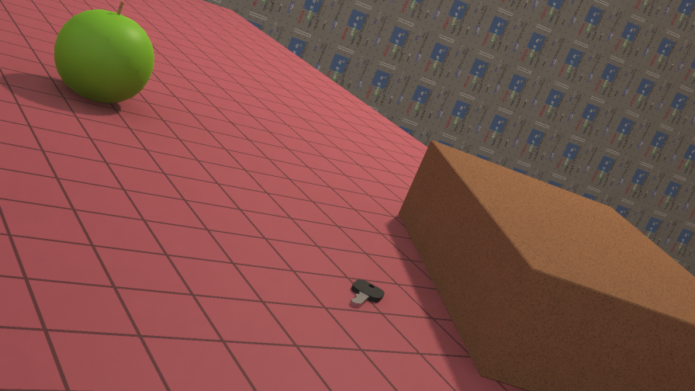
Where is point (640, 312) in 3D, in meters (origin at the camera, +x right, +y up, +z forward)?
(0.157, -0.062, 0.449)

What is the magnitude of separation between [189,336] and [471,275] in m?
0.197

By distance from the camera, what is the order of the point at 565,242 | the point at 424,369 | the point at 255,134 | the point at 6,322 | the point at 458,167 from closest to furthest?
1. the point at 6,322
2. the point at 424,369
3. the point at 565,242
4. the point at 458,167
5. the point at 255,134

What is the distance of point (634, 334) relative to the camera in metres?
0.453

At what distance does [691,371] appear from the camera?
466 mm

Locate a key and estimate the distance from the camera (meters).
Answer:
(365,292), 0.489 meters

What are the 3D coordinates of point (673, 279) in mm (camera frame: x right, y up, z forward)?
(209, -54, 538)

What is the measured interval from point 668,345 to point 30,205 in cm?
34.7

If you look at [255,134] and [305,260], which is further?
[255,134]

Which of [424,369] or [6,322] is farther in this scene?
[424,369]

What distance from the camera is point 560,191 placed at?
67.7 centimetres

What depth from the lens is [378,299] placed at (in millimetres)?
490

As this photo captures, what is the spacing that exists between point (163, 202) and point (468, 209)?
19.3 cm

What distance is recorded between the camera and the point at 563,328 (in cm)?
44.7

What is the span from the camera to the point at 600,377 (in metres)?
0.460

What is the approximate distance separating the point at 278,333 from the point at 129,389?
0.101 meters

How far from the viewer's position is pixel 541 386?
457mm

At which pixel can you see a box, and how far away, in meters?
(549, 281), 0.436 meters

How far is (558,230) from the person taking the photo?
539 mm
